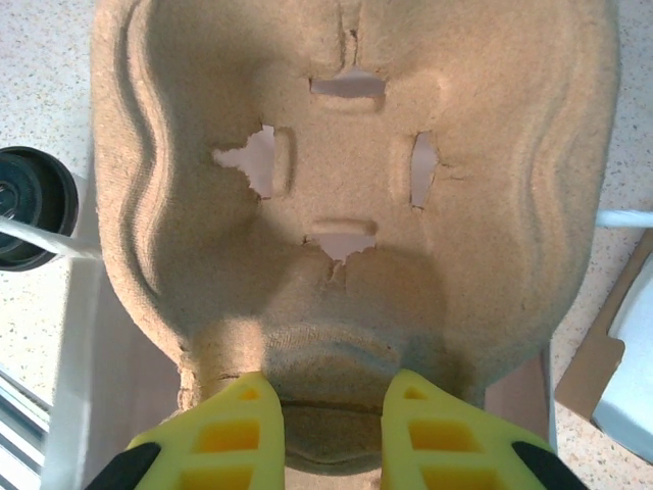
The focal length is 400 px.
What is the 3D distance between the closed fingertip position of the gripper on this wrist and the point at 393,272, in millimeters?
37

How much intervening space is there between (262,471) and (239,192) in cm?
7.1

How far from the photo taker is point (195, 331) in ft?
0.296

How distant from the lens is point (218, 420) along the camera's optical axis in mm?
70

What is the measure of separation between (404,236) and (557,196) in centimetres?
4.7

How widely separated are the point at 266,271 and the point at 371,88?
0.059m

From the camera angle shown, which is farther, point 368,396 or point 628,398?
point 628,398

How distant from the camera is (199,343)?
0.296 feet

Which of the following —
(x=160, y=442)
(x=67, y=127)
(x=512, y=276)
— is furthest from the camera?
(x=67, y=127)

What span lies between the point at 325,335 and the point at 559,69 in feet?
0.231

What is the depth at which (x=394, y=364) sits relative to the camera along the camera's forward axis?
87 mm

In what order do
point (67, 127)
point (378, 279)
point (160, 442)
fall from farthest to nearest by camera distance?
1. point (67, 127)
2. point (378, 279)
3. point (160, 442)

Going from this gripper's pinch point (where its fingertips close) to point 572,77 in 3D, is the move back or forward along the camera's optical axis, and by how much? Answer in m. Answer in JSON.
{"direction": "back", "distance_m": 0.018}

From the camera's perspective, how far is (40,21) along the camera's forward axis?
1.370ft

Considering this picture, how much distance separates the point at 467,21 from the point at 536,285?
58 millimetres

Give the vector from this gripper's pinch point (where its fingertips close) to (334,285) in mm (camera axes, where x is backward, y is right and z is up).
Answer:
(-9, 0, 25)

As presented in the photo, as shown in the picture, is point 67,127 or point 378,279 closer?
point 378,279

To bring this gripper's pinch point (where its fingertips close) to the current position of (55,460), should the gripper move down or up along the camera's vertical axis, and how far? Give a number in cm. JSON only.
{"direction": "down", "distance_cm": 16.1}

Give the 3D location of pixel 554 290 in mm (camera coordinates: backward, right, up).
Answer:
(-81, 46, -8)

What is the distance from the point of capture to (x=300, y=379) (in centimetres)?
8.6

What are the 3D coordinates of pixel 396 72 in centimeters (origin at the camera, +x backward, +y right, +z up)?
(-10.5, 1.8, 4.7)

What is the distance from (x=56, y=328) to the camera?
0.383 metres

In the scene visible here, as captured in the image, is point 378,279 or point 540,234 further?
point 378,279

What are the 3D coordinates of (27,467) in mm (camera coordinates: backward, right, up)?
(-369, -280, -203)

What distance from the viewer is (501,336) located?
85 mm

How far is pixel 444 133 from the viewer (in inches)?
4.18

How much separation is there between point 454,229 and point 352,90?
48mm
